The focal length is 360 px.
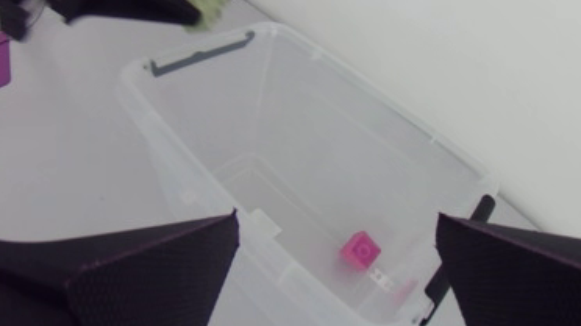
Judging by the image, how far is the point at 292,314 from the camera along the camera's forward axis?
12.92 inches

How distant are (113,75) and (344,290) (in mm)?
476

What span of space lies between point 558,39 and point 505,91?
114 millimetres

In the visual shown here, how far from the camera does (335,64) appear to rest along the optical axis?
0.33 meters

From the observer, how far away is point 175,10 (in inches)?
6.92

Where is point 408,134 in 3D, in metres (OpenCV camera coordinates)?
(0.104, -0.024, 0.301)

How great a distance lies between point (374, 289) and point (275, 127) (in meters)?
0.22

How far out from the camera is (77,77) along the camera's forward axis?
506mm

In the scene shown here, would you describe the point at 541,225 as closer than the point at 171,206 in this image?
No

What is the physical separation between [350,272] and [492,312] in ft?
1.03

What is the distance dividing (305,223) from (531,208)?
36.6cm

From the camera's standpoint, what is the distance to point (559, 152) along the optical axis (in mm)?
399

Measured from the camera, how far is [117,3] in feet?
0.54

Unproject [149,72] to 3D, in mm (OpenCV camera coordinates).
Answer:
(-125, -75, 286)

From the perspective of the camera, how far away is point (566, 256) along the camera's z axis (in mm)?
47

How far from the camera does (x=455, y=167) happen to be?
0.917ft

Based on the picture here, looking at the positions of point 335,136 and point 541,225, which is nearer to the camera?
point 335,136

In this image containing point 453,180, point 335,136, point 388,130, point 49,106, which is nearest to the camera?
point 453,180

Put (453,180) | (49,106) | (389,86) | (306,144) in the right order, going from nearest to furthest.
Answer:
(453,180), (306,144), (49,106), (389,86)

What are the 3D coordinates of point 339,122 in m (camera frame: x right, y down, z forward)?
(0.049, -0.040, 0.350)

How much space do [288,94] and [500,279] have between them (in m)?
0.33

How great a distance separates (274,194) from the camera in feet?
1.40
